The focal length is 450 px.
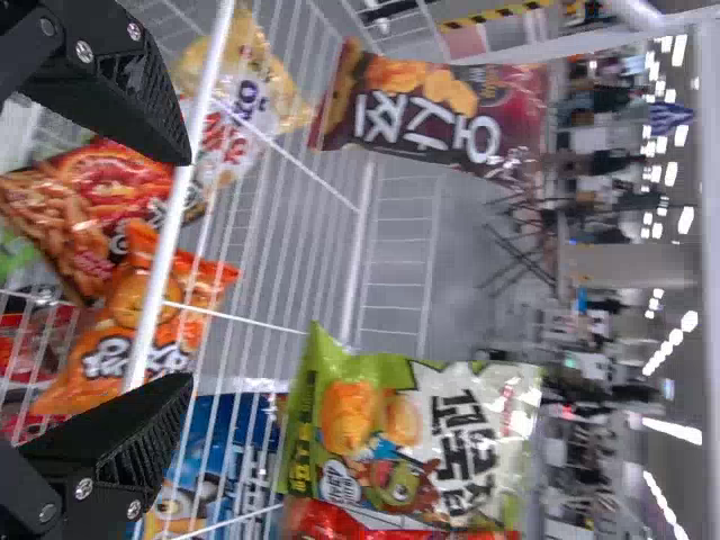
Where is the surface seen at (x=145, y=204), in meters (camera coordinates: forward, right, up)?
(0.513, -0.255, 0.074)

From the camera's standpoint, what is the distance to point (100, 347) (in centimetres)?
49.3

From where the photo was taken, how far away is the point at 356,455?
14.67 inches

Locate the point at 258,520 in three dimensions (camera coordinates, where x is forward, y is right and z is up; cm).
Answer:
(43.1, -10.4, -24.9)

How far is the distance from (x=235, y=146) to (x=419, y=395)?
1.348 ft

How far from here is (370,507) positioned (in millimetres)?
382

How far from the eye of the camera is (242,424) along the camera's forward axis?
17.96 inches

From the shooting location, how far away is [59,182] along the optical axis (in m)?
0.448

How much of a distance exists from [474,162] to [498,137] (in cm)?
3.6

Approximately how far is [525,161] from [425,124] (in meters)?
0.109

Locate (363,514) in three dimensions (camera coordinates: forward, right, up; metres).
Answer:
(0.388, -0.001, -0.218)

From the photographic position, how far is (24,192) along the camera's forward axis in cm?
43.4

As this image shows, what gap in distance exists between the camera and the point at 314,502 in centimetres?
40.2

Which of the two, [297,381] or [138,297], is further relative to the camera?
[138,297]

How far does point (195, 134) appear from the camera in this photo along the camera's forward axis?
0.330 metres

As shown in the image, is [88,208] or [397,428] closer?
[397,428]

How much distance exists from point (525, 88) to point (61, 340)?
1.993ft

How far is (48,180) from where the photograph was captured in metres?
0.443

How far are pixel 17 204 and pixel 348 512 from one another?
17.09 inches

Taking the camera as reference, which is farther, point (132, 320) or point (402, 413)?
point (132, 320)

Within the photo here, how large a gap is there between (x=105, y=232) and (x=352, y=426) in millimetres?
347
